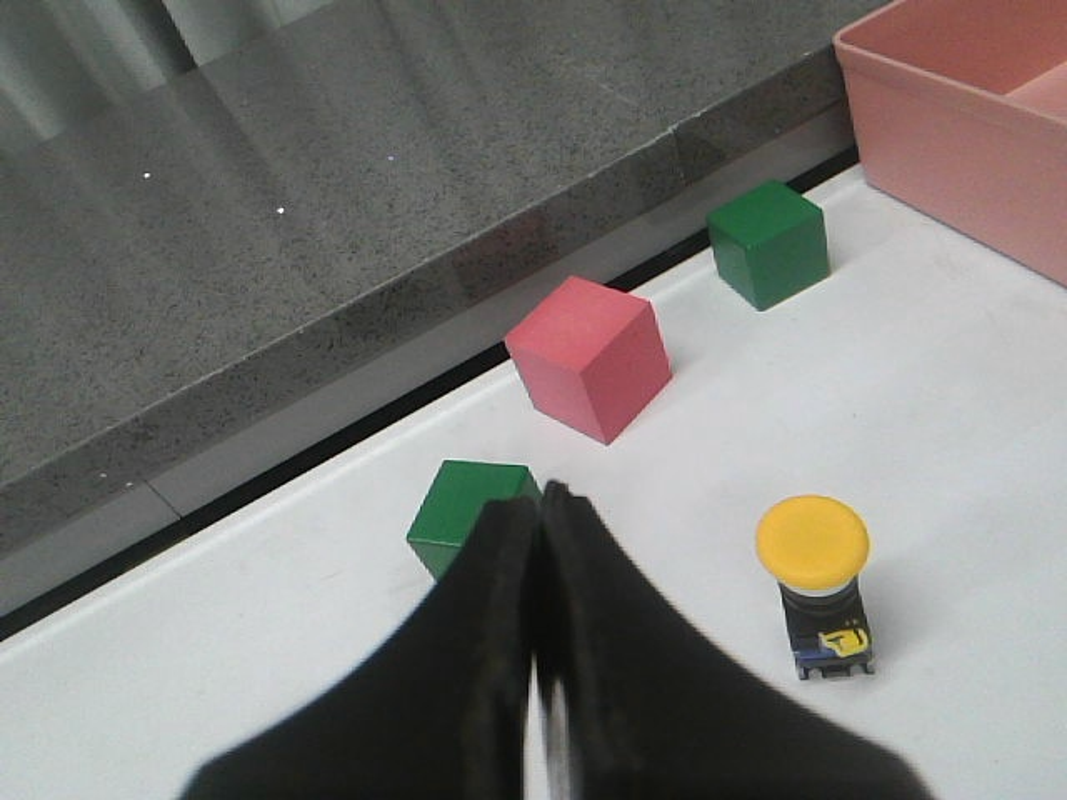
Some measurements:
Input: Which way would a fan aimed from the green cube at pixel (769, 234) at the pink cube at pixel (587, 350) push the air, right or left as seen by the camera?
Output: left
Input: To approach the green cube at pixel (769, 234) from the side facing the pink cube at pixel (587, 350), do I come in from the right or left, in the camera view?
Output: left
Input: Would taping a card over the right half of the image leave the pink bin at pixel (1002, 140) mostly uncovered?
Output: no
